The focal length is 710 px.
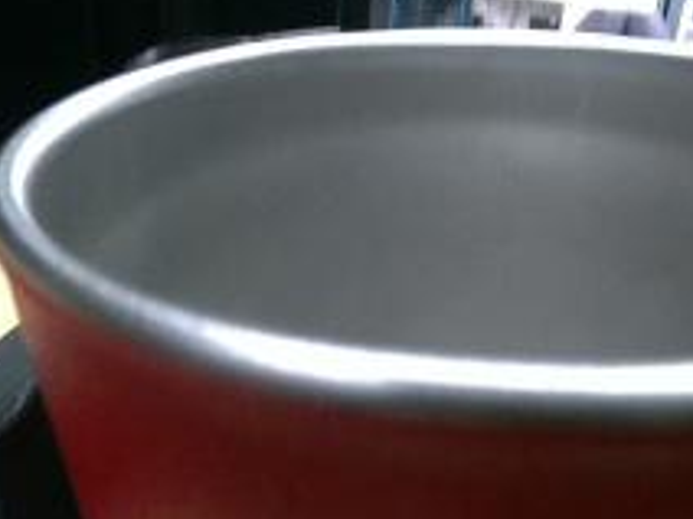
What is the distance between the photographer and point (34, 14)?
4.256ft

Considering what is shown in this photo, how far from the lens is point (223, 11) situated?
1.503 meters

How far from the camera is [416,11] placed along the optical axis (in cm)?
169.6

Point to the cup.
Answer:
(531,363)

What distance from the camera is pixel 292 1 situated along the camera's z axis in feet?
4.652

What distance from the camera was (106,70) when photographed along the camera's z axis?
1451 millimetres
